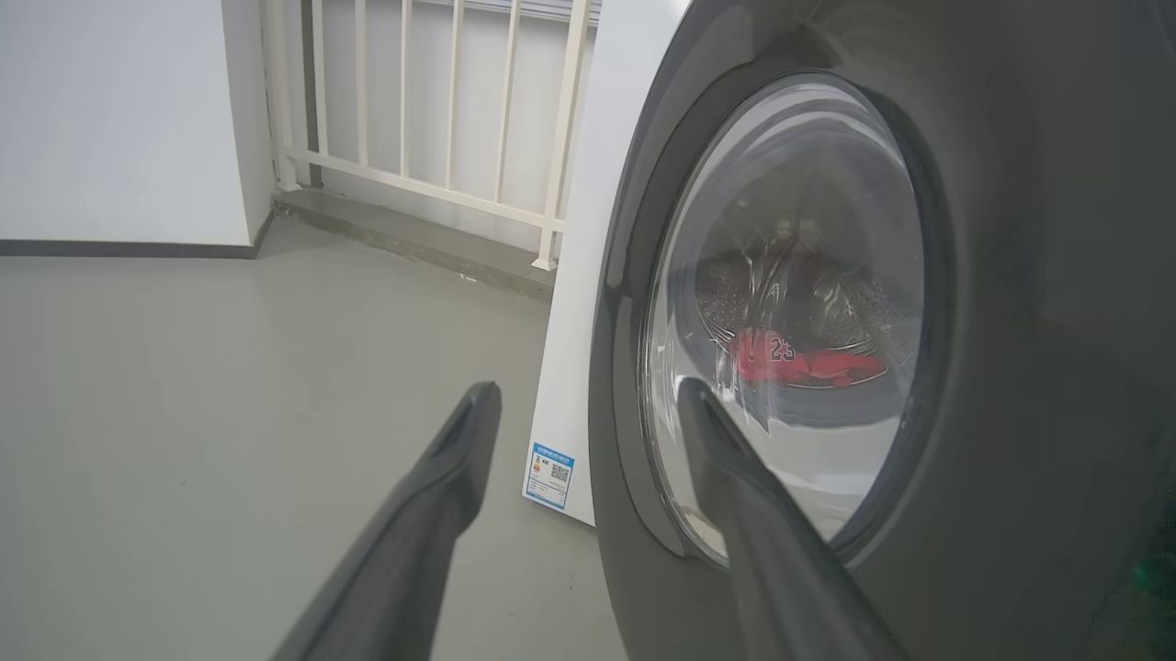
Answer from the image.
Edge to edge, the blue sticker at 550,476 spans 7cm.
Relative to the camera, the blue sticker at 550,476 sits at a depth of 70cm.
